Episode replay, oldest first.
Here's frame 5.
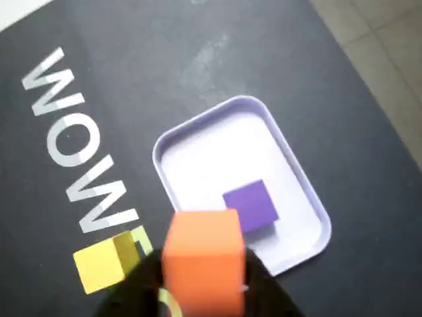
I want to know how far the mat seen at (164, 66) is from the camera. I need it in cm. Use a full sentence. The mat seen at (164, 66) is at a depth of 17.7 centimeters.
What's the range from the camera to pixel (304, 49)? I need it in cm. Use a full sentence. The estimated depth of pixel (304, 49) from the camera is 17.5 centimeters.
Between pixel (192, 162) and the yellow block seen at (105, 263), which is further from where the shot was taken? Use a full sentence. Between pixel (192, 162) and the yellow block seen at (105, 263), the one that lies farther from the camera is pixel (192, 162).
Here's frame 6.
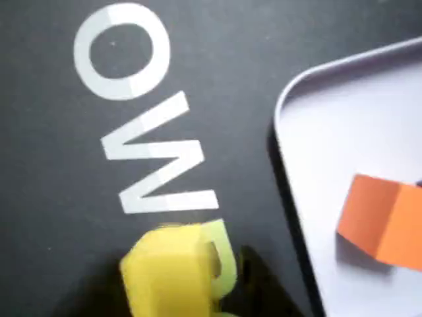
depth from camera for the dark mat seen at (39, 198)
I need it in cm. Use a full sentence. The image puts the dark mat seen at (39, 198) at a depth of 10.5 centimeters.
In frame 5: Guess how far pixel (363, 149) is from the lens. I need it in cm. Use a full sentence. The camera depth at pixel (363, 149) is 16.6 centimeters.
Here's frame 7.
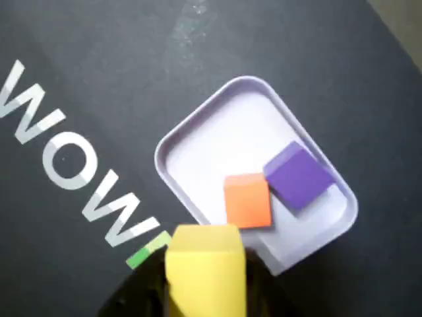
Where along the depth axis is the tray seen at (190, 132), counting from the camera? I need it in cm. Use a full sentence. The depth of the tray seen at (190, 132) is 15.2 centimeters.
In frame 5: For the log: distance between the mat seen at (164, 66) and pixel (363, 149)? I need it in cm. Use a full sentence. The distance separating the mat seen at (164, 66) and pixel (363, 149) is roughly 16.1 centimeters.
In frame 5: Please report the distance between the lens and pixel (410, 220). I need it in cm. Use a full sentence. The distance from the camera to pixel (410, 220) is 15.9 centimeters.
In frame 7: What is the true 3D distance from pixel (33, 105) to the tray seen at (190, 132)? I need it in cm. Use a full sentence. Pixel (33, 105) and the tray seen at (190, 132) are 11.8 centimeters apart.
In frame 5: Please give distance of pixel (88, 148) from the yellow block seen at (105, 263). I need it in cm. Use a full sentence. Taking depth into account, pixel (88, 148) and the yellow block seen at (105, 263) are 8.4 centimeters apart.
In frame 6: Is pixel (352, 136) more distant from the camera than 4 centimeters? yes
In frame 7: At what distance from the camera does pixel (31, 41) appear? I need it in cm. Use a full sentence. The camera is separated from pixel (31, 41) by 15.7 centimeters.
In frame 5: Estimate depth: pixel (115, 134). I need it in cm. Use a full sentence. The image puts pixel (115, 134) at a depth of 17.4 centimeters.
